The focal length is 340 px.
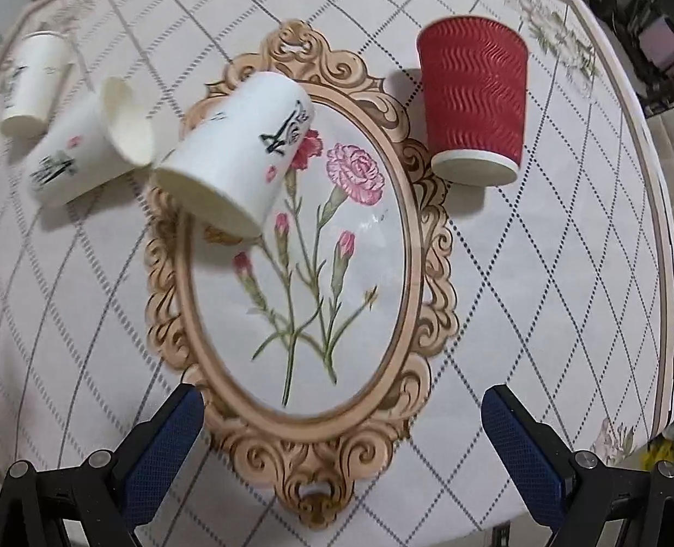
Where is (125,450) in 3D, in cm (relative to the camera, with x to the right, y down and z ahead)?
(-5.7, 4.6, 6.8)

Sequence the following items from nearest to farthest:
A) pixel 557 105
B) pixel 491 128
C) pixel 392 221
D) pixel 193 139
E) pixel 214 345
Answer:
pixel 193 139
pixel 491 128
pixel 214 345
pixel 392 221
pixel 557 105

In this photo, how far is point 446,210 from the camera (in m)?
0.229

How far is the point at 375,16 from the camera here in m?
0.242

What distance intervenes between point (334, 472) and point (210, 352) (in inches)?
4.65

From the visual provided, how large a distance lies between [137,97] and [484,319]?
0.324 m

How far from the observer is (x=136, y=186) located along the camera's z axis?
8.17 inches

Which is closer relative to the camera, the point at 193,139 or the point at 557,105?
the point at 193,139

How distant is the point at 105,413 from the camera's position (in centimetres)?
18.9

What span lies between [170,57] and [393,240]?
24.4 centimetres

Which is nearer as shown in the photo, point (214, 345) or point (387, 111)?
point (214, 345)

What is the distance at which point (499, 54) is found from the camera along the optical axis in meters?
0.165

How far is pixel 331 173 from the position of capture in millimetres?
223

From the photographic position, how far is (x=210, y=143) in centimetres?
14.9

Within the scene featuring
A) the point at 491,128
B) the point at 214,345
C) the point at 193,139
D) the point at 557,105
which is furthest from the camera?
the point at 557,105

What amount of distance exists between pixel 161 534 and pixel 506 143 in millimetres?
378

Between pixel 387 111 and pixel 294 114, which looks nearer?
pixel 294 114

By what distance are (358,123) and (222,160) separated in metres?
0.120

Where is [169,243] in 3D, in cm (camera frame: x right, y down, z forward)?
(-11.3, -2.1, 20.7)

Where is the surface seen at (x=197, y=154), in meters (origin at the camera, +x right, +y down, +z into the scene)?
(-0.067, -0.058, 0.146)

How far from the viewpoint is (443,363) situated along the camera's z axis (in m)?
0.219

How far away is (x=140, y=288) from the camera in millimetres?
202

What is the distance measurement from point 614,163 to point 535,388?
264 mm
